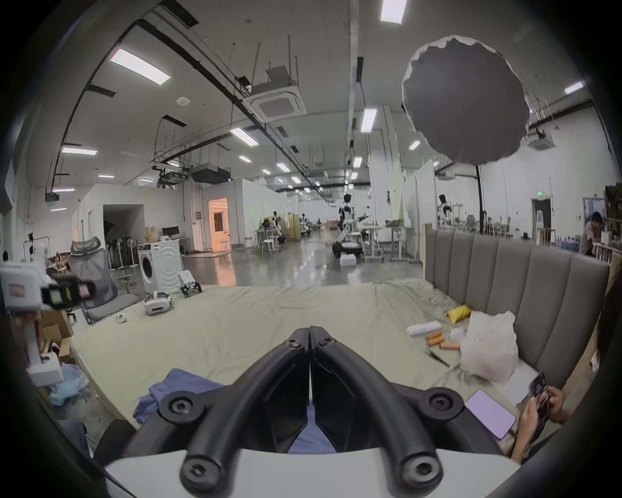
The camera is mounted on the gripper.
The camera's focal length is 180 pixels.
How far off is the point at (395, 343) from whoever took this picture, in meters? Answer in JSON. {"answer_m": 0.551}
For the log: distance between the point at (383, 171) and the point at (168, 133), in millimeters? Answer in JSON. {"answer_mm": 8514}
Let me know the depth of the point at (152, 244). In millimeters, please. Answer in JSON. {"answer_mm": 2059}
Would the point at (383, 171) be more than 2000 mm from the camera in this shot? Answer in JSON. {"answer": true}
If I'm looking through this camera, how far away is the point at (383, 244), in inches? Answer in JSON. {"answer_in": 207.7}
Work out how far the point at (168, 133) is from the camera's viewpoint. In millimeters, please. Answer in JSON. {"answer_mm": 4965}
